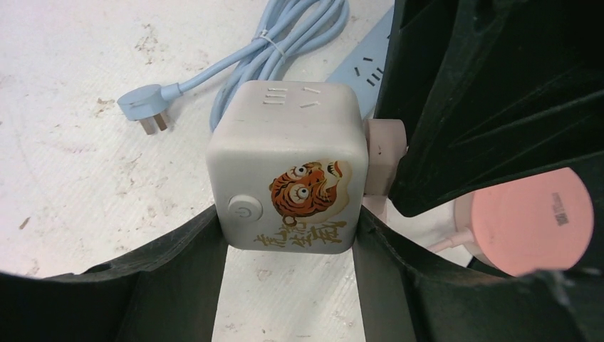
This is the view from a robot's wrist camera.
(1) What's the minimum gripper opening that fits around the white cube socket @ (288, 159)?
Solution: I'd say 5.4cm.
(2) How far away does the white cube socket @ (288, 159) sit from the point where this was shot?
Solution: Roughly 10.1cm from the viewpoint.
